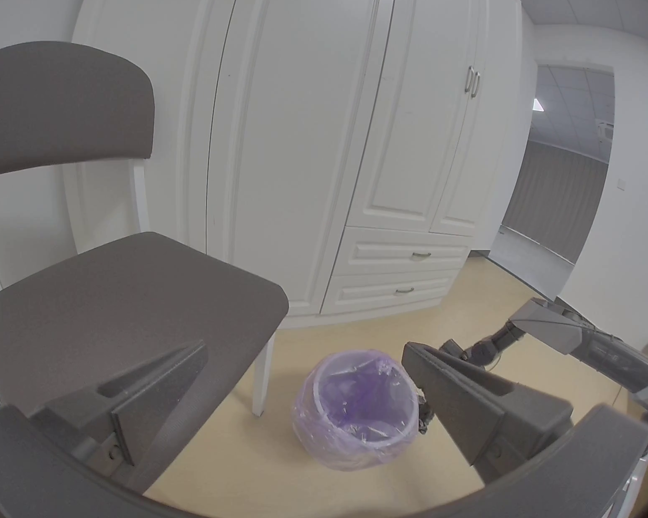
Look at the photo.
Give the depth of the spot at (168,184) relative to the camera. 16.3 inches
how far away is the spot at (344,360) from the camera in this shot 18.8 inches
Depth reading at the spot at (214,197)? 18.7 inches
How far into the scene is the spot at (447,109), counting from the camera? 22.9 inches
